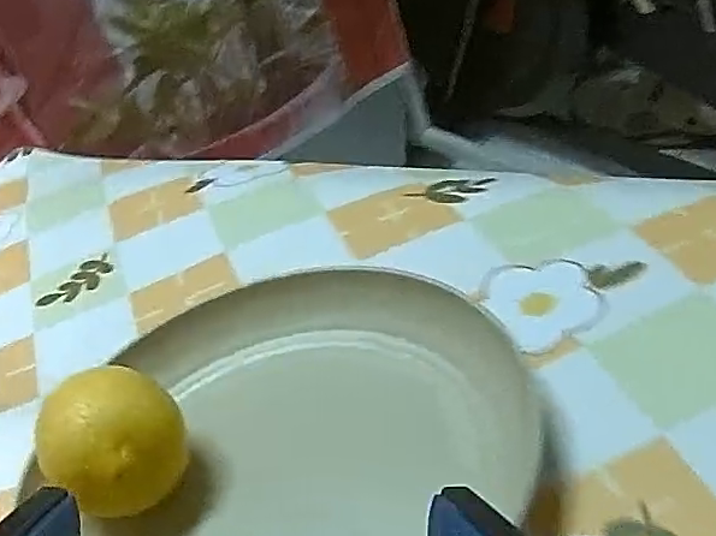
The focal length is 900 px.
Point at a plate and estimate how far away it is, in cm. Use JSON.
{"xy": [337, 394], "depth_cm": 33.9}
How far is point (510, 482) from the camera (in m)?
0.264
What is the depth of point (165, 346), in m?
0.379
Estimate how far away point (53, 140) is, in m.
1.013
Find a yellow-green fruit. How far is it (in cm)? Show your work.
Location: (110, 438)
Edge pixels: (58, 387), (166, 495)
Size in pixels = √((166 - 58)² + (495 - 387)²) = 153 px
Physical size ≈ 5.4 cm
Depth = focal length · physical size / size in pixels = 900 · 5.4 / 153 = 31.8 cm
